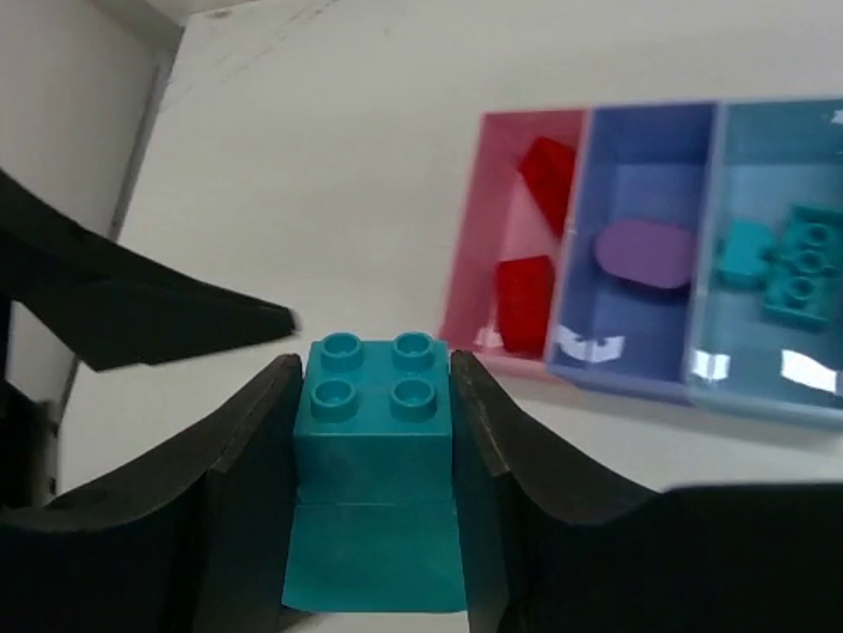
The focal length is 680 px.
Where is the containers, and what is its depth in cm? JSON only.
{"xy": [640, 156], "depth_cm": 45.3}
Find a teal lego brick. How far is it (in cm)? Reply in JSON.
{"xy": [372, 454], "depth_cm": 12.8}
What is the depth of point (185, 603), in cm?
6.6
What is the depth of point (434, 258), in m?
0.525
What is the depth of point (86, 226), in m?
0.802
